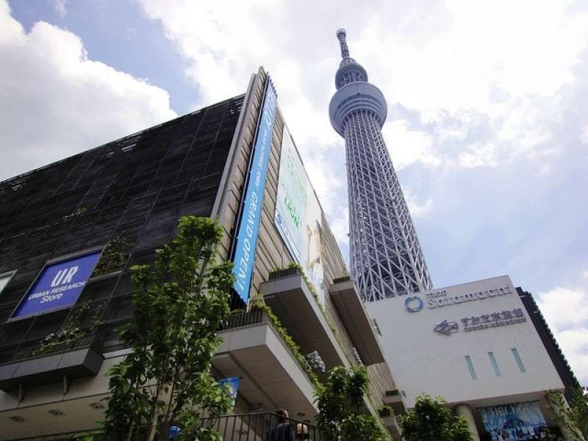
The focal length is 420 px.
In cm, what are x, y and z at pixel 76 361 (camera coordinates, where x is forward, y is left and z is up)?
(1251, 644, -418)

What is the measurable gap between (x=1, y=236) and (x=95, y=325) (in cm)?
1187

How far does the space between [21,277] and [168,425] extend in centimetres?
1537

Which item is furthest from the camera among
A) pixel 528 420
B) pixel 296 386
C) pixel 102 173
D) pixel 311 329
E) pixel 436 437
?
pixel 528 420

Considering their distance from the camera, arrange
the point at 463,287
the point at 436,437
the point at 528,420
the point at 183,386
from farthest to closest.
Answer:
the point at 463,287 > the point at 528,420 > the point at 436,437 > the point at 183,386

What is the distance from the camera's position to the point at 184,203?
18.0m

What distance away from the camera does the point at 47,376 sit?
42.1ft

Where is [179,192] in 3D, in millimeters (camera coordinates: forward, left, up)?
(18891, 5121, 1268)

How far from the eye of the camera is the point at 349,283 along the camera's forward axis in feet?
79.1

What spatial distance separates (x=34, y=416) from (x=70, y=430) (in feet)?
3.76

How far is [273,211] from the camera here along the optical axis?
19.8 m

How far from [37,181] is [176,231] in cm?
1523

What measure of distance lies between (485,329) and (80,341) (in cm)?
3719

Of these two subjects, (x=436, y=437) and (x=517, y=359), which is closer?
(x=436, y=437)

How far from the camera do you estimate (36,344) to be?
14.8 metres

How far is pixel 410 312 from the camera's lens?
44.6 meters

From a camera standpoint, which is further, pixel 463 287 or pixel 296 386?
pixel 463 287

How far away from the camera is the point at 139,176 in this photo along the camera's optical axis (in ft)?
71.5

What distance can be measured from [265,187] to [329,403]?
1202 cm

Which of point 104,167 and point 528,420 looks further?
point 528,420

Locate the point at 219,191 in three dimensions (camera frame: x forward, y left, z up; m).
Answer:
(17.11, 3.03, 1.18)

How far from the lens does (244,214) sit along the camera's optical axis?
16422 millimetres

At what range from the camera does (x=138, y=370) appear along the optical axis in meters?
6.96
